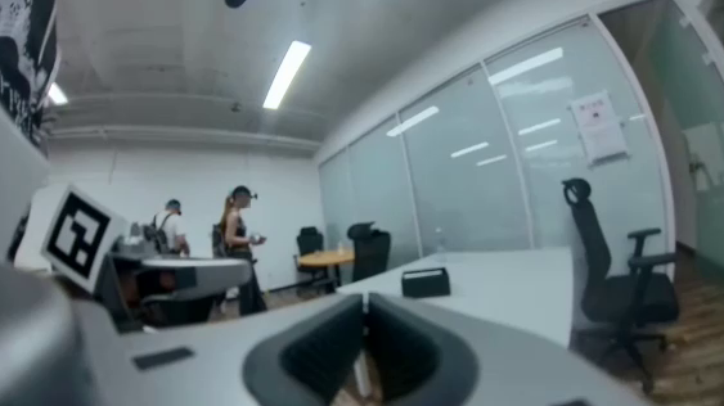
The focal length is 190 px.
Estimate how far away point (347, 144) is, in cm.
307.6
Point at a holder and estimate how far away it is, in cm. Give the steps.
Position in the image: (427, 284)
Endpoints: (401, 282), (449, 282)
Size in the image = 449 − 401 = 48 px
Real size ≈ 19.4 cm
Distance = focal length × real size / size in the image = 190 × 19.4 / 48 = 76.8 cm
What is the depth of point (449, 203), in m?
1.782
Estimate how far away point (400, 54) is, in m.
2.157
